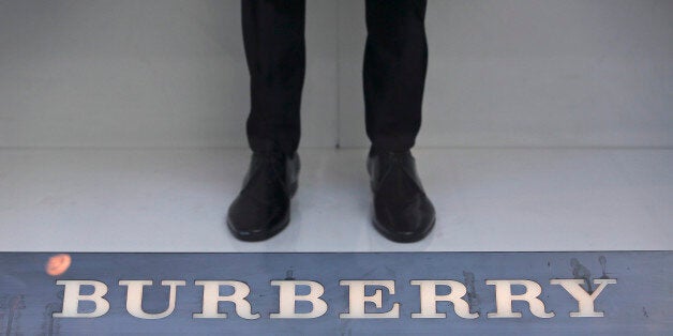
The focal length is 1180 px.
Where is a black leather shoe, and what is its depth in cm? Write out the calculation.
Location: (399, 197)
Opposite edges: (383, 151), (414, 241)
Span in the image = √((414 - 383)² + (241 - 151)²) = 95 px
True span ≈ 15.9 cm
Depth = focal length × true span / span in the image = 1180 × 15.9 / 95 = 197.5 cm
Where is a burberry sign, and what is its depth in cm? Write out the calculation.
Location: (319, 305)
Opposite edges: (54, 314), (611, 279)
Span in the image = √((611 - 54)² + (314 - 279)²) = 558 px
True span ≈ 86.0 cm
Depth = focal length × true span / span in the image = 1180 × 86.0 / 558 = 181.9 cm
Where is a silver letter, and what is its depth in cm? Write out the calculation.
Location: (217, 298)
Opposite edges: (204, 299), (258, 314)
Span in the image = √((258 - 204)² + (314 - 299)²) = 56 px
True span ≈ 8.7 cm
Depth = focal length × true span / span in the image = 1180 × 8.7 / 56 = 183.3 cm
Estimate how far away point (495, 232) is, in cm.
199.3
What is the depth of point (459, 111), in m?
2.33
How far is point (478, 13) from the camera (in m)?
2.26
